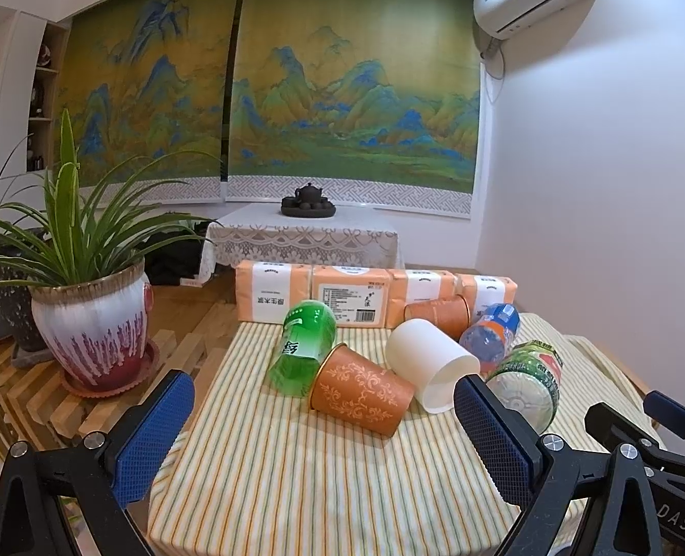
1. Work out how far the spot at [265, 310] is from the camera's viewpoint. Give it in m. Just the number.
0.460
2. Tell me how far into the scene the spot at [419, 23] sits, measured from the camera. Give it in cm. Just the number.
141.7
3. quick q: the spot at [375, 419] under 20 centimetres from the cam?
no
